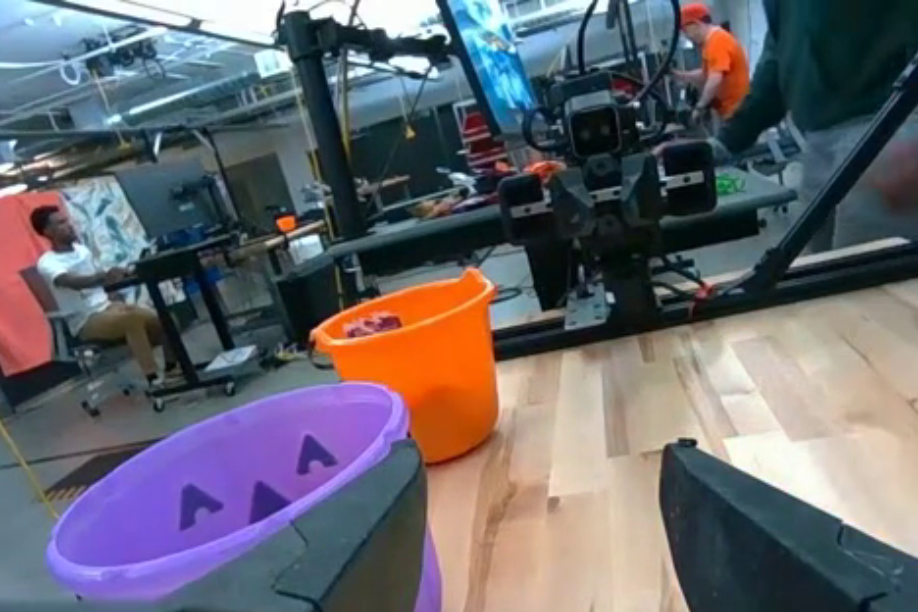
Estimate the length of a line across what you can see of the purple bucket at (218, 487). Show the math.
Real size ≈ 17.2 cm
Opposite edges: (57, 577), (390, 392)
Size in pixels = √((390 - 57)² + (577 - 392)²) = 381 px
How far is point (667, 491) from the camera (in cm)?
10.3
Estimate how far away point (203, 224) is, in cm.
425.7
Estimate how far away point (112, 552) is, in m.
0.323
